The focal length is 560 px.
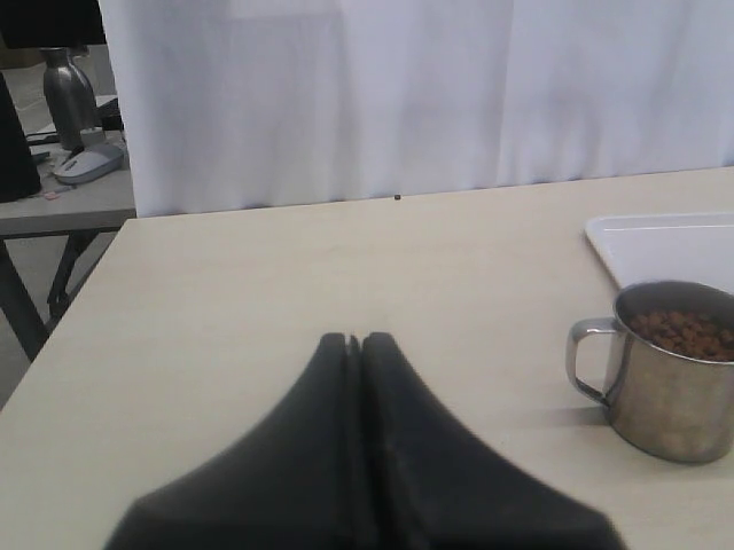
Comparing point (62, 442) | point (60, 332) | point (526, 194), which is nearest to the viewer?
point (62, 442)

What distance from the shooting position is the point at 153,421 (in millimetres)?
387

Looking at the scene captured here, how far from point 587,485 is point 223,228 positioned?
1.484ft

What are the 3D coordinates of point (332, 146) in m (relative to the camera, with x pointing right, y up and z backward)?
(-0.037, 0.117, -0.642)

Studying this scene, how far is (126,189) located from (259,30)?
1.080 feet

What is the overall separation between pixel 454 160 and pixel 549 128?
0.11 metres

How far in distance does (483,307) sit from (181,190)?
37.8 centimetres

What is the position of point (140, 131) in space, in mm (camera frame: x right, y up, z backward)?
(-243, 128, -615)

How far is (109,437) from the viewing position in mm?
377

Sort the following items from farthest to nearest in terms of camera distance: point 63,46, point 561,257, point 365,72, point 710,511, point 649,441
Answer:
1. point 63,46
2. point 365,72
3. point 561,257
4. point 649,441
5. point 710,511

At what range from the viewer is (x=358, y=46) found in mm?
587

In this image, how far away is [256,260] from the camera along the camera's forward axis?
1.872ft

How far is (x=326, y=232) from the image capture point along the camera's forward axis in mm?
616

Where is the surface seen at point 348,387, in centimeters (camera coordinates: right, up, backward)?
(-0.3, -2.3, -9.2)

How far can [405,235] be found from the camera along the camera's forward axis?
59.7cm

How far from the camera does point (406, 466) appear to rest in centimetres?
6.7

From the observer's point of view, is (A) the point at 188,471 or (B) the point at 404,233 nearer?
(A) the point at 188,471

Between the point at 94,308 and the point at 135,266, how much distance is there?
7.3 centimetres

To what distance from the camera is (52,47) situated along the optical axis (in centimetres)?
77.3

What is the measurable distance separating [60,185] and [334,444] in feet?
2.78

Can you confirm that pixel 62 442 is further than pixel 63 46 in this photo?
No

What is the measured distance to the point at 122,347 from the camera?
0.46m

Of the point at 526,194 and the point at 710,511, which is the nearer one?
the point at 710,511
